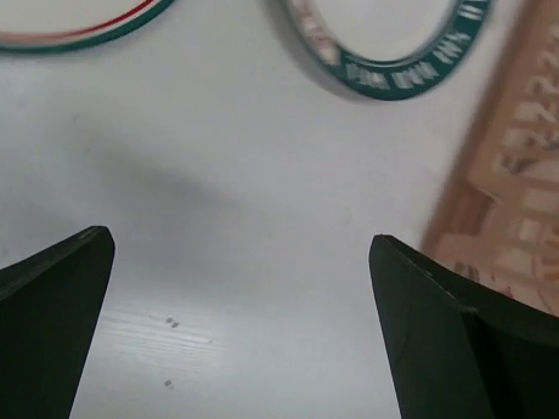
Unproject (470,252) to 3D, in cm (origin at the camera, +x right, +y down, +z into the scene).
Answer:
(14.1, 3.1, 36.1)

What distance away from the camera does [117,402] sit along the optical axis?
0.280 m

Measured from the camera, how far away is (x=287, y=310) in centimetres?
33.6

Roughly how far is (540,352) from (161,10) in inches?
8.38

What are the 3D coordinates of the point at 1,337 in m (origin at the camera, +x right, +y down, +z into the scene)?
(-0.052, 0.024, 0.087)

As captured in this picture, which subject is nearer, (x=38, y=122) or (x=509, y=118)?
(x=38, y=122)

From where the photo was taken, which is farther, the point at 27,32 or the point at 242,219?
the point at 242,219

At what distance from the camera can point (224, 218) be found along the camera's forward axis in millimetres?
289

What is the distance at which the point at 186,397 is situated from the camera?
307mm

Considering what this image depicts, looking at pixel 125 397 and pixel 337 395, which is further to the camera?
pixel 337 395

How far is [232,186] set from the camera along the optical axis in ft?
0.941

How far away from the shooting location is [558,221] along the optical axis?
30.4cm

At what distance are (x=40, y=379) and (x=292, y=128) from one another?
8.82 inches

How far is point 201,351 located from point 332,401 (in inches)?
5.39

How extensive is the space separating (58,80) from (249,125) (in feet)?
0.356

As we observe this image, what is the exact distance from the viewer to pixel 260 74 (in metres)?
0.278

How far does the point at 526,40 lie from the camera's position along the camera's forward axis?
1.268 ft

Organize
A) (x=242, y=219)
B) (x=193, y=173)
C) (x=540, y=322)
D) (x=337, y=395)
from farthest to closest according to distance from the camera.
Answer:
(x=337, y=395)
(x=242, y=219)
(x=193, y=173)
(x=540, y=322)

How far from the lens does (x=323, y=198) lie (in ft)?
1.080

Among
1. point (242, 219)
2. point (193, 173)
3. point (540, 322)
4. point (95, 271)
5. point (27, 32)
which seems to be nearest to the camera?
point (540, 322)

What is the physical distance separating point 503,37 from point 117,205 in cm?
33.9

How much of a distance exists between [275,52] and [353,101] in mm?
70

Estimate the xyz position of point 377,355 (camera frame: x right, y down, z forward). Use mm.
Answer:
(80, 120, 402)
